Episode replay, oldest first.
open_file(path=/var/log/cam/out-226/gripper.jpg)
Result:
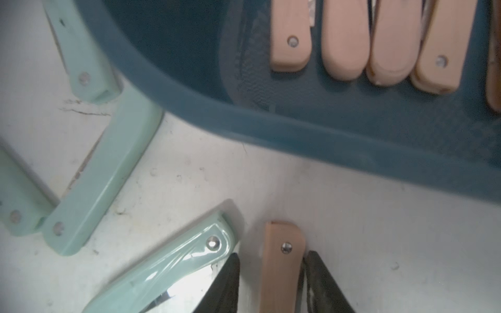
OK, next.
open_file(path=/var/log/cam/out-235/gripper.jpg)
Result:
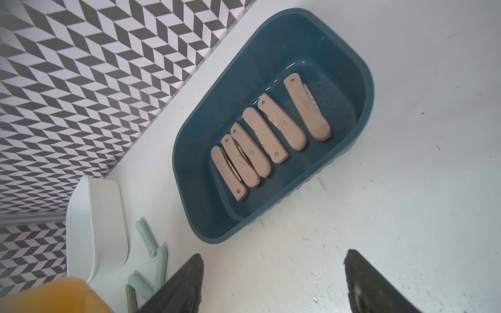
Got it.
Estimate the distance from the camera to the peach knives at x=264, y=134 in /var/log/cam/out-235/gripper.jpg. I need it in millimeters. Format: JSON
{"result_mm": 247}

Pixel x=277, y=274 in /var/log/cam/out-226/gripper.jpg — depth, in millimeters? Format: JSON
{"result_mm": 91}

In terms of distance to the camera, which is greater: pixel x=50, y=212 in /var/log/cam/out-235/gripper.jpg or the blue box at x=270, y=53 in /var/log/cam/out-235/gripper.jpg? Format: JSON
{"result": "pixel x=50, y=212 in /var/log/cam/out-235/gripper.jpg"}

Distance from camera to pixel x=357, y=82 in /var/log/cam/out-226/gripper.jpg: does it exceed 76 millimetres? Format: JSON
{"result": true}

